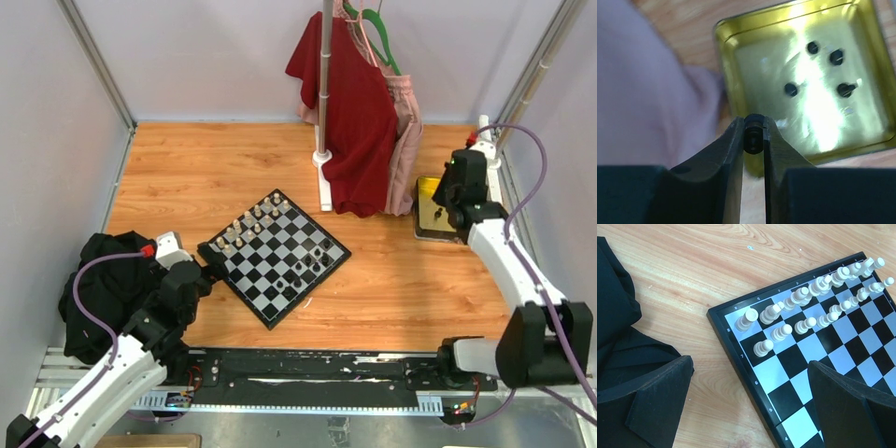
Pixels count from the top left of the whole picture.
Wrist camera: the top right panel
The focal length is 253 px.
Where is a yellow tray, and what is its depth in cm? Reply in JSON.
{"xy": [733, 36], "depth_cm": 31.9}
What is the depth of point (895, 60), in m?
0.297
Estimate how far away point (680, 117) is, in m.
0.254
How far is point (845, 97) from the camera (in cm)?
29.4
